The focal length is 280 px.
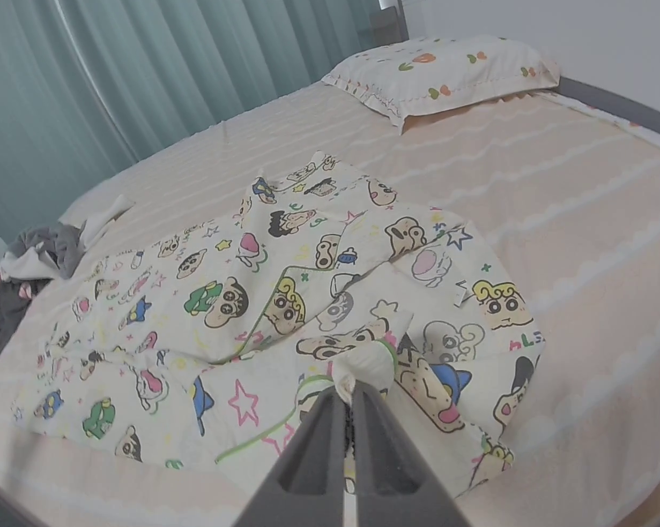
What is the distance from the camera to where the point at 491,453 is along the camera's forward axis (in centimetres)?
10.6

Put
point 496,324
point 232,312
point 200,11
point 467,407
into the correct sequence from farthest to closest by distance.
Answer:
point 200,11, point 232,312, point 496,324, point 467,407

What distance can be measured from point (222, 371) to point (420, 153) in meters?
0.375

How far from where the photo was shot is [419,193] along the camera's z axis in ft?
1.030

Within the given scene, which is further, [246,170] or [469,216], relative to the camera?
[246,170]

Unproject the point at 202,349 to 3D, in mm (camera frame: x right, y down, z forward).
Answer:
(-112, 76, 229)

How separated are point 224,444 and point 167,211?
1.763ft

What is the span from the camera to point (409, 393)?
0.118 metres

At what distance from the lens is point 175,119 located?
1.326 metres

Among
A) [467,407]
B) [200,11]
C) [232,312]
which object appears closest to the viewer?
[467,407]

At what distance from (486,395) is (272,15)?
1.703 meters

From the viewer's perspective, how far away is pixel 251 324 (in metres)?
0.241

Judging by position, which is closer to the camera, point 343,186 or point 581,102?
point 343,186

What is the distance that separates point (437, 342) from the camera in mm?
185

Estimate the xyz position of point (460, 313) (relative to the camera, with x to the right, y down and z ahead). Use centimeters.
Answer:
(9.6, 3.8, 19.2)

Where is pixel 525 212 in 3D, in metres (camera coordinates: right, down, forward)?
(0.200, -0.050, 0.241)

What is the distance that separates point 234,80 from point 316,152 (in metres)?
1.209

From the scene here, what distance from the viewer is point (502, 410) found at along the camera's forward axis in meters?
0.131

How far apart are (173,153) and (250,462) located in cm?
120.7

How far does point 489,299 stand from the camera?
0.187 meters

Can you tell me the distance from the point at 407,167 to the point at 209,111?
57.35 inches

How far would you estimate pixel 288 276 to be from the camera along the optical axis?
9.90 inches

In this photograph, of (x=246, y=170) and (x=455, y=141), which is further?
(x=246, y=170)
